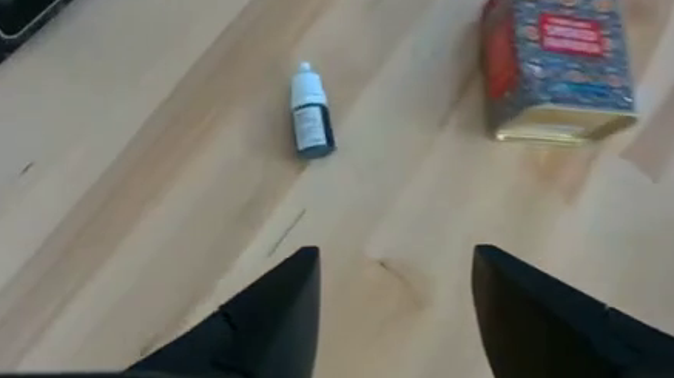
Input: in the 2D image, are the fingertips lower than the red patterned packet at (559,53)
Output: Yes.
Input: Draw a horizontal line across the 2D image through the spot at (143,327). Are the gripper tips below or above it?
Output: Above.
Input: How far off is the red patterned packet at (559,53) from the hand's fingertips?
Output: Approximately 190 mm.
